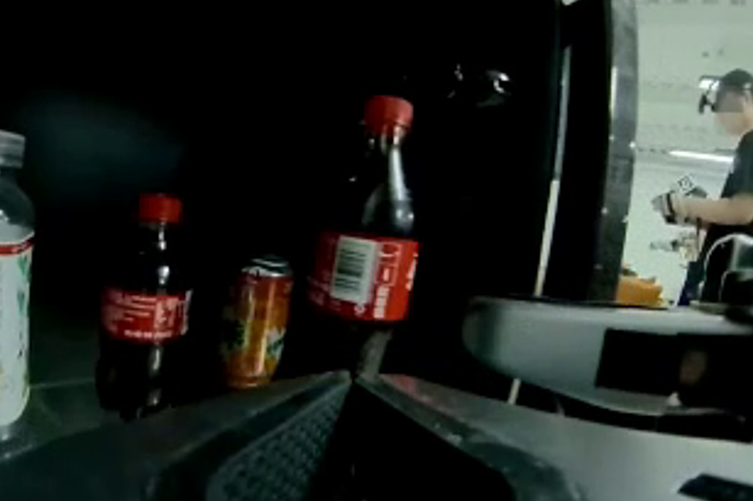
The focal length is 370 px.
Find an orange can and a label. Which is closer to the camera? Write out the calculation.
Orange can: at (262, 292), depth ≈ 31.1 cm
Label: at (365, 279), depth ≈ 20.0 cm
Depths: 20.0 < 31.1
Closer to the camera: label
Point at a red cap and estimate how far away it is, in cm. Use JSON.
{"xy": [157, 208], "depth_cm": 24.4}
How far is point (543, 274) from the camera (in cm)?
24.4
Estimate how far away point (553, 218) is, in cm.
24.6
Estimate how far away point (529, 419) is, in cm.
7.4
